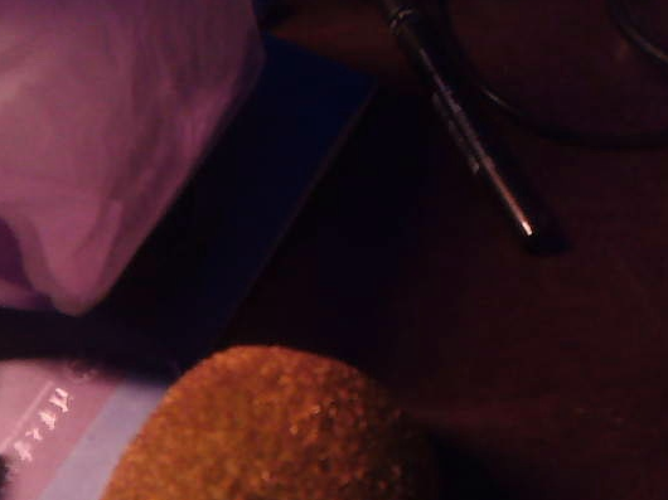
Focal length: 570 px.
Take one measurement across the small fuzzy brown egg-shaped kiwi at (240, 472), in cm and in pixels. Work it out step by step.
Physical size ≈ 4.9 cm
Edge pixels: (114, 472), (430, 472)
Size in pixels = 430 − 114 = 316 px
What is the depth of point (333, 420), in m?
0.08
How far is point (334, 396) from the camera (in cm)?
8.7
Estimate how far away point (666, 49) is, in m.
0.17
